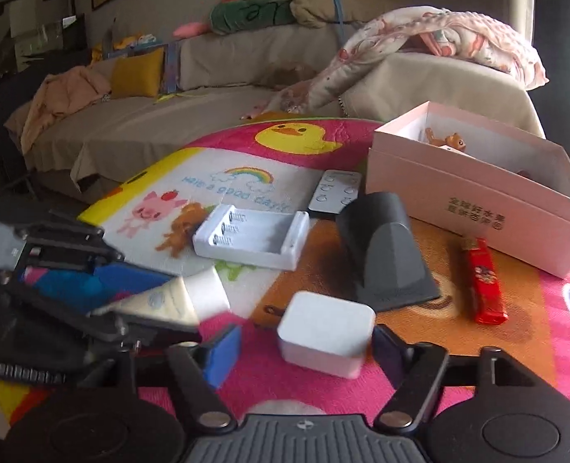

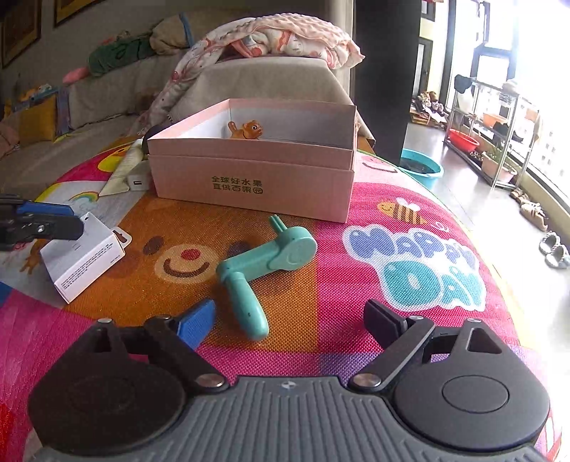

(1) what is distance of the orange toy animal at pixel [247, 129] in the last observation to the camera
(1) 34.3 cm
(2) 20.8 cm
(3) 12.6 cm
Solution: (1) 34.3 cm
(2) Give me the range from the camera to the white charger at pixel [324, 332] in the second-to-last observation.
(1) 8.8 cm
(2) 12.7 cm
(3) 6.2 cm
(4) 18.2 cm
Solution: (2) 12.7 cm
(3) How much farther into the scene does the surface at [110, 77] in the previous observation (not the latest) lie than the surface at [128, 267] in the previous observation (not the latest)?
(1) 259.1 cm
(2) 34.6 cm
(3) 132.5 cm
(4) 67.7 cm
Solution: (3) 132.5 cm
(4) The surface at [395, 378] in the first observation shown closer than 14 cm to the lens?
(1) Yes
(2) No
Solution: (1) Yes
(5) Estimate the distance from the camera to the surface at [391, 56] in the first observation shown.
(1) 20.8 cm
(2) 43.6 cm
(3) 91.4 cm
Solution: (2) 43.6 cm
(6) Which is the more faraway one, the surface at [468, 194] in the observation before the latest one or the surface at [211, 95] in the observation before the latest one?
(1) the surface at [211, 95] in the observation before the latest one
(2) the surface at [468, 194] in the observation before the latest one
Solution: (1) the surface at [211, 95] in the observation before the latest one
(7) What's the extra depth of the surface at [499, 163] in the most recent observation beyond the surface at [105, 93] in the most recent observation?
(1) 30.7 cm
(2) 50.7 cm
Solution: (2) 50.7 cm
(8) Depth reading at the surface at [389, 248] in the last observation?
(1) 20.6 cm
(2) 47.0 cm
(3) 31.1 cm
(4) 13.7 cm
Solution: (1) 20.6 cm
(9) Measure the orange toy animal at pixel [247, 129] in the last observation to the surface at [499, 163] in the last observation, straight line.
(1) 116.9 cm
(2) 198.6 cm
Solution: (2) 198.6 cm
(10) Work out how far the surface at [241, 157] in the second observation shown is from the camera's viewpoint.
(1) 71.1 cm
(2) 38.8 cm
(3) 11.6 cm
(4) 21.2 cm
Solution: (4) 21.2 cm
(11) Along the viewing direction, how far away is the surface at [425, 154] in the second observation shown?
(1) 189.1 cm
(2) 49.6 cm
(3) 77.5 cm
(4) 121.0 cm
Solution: (1) 189.1 cm
